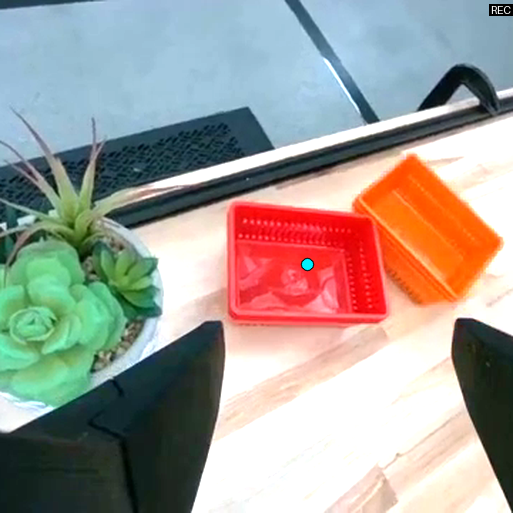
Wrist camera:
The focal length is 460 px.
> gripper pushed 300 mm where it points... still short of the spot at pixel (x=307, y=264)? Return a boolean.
True
